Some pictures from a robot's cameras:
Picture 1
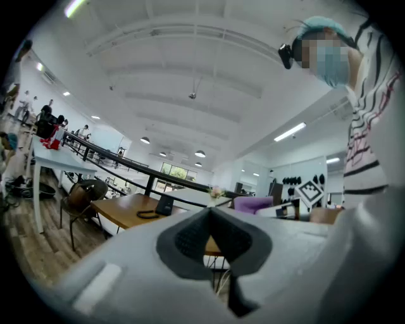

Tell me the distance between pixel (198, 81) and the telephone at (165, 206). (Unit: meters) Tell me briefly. Roughly 4.18 m in a straight line.
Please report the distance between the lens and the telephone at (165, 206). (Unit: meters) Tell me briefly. It's roughly 0.95 m from the lens.
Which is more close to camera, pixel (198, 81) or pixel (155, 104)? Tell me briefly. It's pixel (198, 81).
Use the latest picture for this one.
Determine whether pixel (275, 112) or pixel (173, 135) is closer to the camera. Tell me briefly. Pixel (275, 112) is closest.
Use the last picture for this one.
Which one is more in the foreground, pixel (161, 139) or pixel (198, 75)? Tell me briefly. It looks like pixel (198, 75) is nearer.
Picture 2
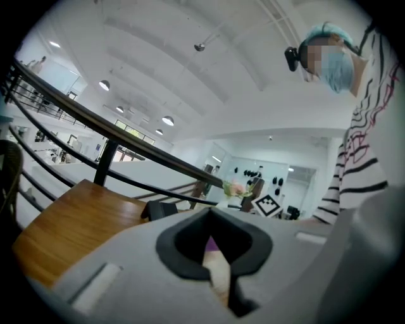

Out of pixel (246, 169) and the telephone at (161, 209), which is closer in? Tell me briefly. That's the telephone at (161, 209).
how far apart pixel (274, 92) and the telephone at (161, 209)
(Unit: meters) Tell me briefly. approx 3.88 m
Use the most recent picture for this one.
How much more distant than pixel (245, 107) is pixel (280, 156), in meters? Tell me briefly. Around 0.92 m deeper.
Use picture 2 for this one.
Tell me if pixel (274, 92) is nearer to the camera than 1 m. No
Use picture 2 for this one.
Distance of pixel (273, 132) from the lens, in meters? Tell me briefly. The depth is 2.06 m.
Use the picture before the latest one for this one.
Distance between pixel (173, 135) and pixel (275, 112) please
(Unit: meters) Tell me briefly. It comes to 6.19 m.
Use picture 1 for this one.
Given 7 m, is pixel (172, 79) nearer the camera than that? Yes
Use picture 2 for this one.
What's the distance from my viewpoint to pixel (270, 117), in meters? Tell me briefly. Roughly 2.09 m.
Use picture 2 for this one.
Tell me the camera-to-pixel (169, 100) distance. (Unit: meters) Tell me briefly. I'd say 4.38 m.
